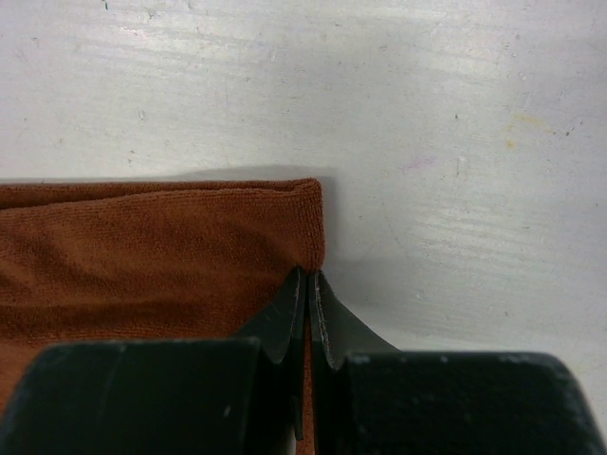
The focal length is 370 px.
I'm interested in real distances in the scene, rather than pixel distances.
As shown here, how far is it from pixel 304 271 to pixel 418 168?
0.184 ft

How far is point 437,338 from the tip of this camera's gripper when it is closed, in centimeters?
6.1

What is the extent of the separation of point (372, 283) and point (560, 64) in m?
0.096

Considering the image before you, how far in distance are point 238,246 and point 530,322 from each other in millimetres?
120

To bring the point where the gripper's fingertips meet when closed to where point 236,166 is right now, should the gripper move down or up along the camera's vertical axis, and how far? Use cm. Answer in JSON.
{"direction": "up", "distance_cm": 4.3}

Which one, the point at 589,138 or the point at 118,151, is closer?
the point at 589,138

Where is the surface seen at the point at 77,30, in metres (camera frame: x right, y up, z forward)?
(-0.082, 0.071, 0.130)

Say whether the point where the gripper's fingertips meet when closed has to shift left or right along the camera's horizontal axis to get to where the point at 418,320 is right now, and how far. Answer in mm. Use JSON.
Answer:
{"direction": "right", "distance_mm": 46}

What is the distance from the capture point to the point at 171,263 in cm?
15.2

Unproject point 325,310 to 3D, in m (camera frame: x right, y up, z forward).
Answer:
(0.004, -0.020, 0.099)

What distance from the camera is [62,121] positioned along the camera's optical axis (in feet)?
0.472

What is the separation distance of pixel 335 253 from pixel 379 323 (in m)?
0.037

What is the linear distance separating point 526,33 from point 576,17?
13 millimetres

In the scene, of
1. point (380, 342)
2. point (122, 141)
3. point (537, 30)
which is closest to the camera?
point (380, 342)

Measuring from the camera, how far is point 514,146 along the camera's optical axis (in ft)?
0.404

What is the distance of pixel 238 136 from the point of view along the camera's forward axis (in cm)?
13.6

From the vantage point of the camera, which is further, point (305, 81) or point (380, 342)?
point (305, 81)

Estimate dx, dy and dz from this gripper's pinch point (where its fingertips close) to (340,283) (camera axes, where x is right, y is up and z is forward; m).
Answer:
(0.013, -0.003, 0.004)

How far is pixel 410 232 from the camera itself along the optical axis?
0.460 ft

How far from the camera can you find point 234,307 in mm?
157

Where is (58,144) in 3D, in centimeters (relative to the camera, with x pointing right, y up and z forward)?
(-10.1, 3.6, 14.8)

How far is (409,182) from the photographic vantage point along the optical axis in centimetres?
13.3

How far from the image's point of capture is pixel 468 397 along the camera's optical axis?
1.21 inches

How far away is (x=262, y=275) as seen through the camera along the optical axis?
151 millimetres

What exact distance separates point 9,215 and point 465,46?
18.3 cm

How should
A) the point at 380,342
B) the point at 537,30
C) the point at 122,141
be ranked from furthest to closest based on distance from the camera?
the point at 122,141
the point at 537,30
the point at 380,342

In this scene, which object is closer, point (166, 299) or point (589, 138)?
point (589, 138)
